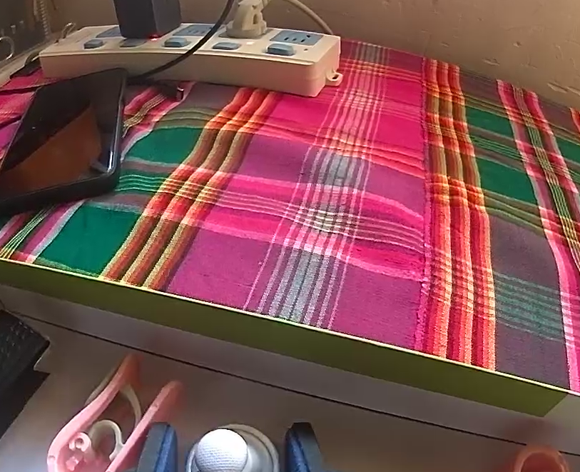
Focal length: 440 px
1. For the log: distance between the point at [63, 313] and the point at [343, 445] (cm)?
10.5 cm
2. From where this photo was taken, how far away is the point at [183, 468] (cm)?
11.3 cm
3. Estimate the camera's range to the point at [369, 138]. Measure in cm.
25.5 cm
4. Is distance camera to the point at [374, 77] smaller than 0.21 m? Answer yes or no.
No
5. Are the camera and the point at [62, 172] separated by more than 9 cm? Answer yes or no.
Yes
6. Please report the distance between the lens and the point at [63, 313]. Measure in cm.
13.8 cm
